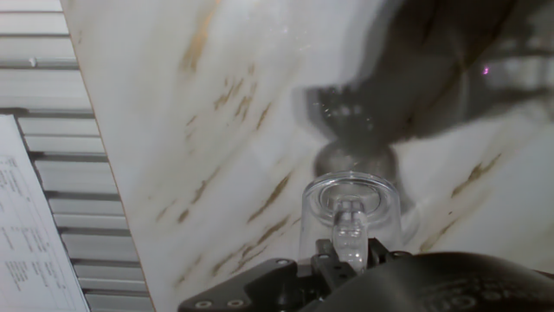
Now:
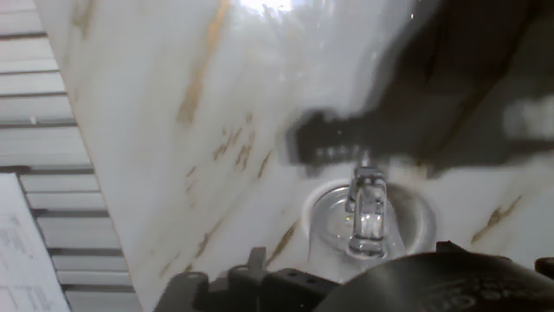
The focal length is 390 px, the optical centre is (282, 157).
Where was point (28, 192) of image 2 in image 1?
[25, 135]
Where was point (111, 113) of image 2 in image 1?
[113, 58]
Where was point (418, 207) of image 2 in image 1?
[405, 162]
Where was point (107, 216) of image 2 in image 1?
[106, 161]
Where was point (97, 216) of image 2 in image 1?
[96, 161]
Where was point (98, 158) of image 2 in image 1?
[98, 104]
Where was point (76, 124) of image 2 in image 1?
[78, 68]
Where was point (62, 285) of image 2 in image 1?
[58, 228]
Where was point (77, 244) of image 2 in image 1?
[75, 188]
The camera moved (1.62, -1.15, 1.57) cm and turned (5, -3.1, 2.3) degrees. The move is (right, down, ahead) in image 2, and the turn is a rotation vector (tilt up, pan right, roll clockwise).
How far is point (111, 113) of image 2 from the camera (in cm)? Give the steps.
In image 1: (113, 58)
Lens distortion: small
Without the rotation = (113, 58) rotated by (-5, 3.1, -2.3) degrees = (137, 101)
Disparity in x = 137 - 111 = 26 px
Pixels from centre = 137 - 282 = -145 px
Depth = (focal length * move right - pixels from centre * move ahead) / disparity = (390 * 1.62 - (-145) * 1.57) / 26 = (631.8 - (-227.65)) / 26 = 859.45 / 26 = 33.1 cm
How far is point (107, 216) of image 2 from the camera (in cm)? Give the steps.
In image 1: (106, 161)
Lens distortion: small
Without the rotation = (106, 161) rotated by (-5, 3.1, -2.3) degrees = (131, 201)
Disparity in x = 131 - 107 = 24 px
Pixels from centre = 131 - 282 = -151 px
Depth = (focal length * move right - pixels from centre * move ahead) / disparity = (390 * 1.62 - (-151) * 1.57) / 24 = (631.8 - (-237.07)) / 24 = 868.87 / 24 = 36.2 cm
